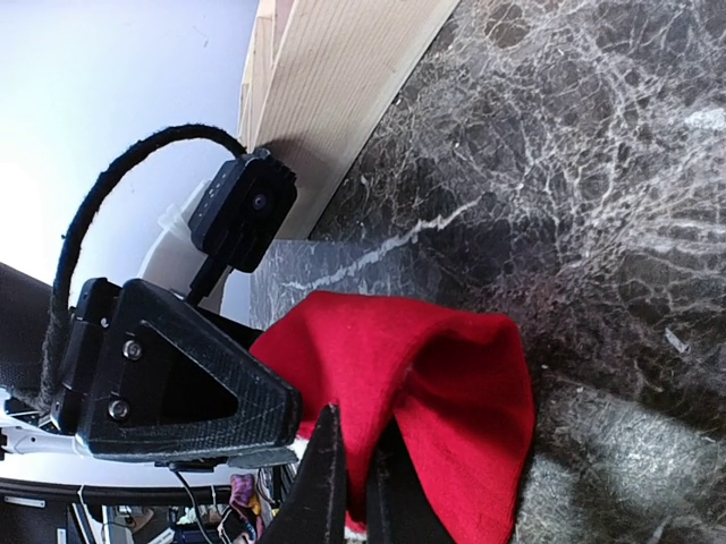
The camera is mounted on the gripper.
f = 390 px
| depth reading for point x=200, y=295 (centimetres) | 16.5 |
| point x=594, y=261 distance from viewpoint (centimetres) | 7.2 |
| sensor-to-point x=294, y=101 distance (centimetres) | 15.3 |
